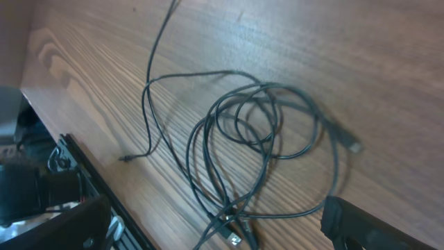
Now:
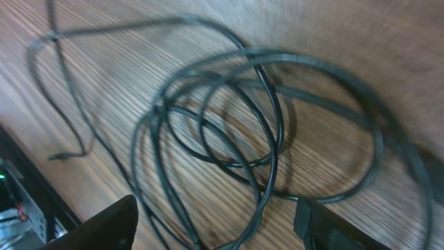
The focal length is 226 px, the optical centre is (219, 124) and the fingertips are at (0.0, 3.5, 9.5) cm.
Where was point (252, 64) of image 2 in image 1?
[262, 89]
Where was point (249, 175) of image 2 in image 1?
[260, 148]
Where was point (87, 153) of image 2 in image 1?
[150, 153]
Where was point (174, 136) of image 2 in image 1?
[220, 130]
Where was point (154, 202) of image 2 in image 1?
[197, 181]
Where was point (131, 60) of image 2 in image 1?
[196, 92]
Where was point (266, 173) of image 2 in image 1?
[268, 145]
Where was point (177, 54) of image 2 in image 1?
[225, 88]
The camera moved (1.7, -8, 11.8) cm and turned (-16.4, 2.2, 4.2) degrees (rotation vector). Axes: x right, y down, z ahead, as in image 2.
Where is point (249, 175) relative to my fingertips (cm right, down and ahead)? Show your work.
Match in image 1: (260, 148)
Lens distortion: small
Corrected for the turn = (260, 148) rotated by (16.4, -2.2, -4.2) degrees = (251, 80)
Disparity in y = 80 − 175 = -95 px
Pixels from centre = 80 − 124 = -44 px
Depth = (focal length × move down − pixels from centre × move ahead) ÷ disparity = (226 × (-8) − (-44) × 11.8) ÷ (-95) = (-1808 − (-519.2)) ÷ (-95) = -1288.8 ÷ (-95) = 13.6 cm
Right of the camera = (x − centre x) × depth ÷ focal length = (249 − 219) × 13.6 ÷ 226 = 1.8 cm
Down from the camera = (y − centre y) × depth ÷ focal length = (175 − 124) × 13.6 ÷ 226 = 3.1 cm
From the fingertips = (right, down, depth) − fingertips = (1.8, 3.1, 13.6) − (0.0, 3.5, 9.5) = (1.8, -0.4, 4.1) cm
Between the fingers? no
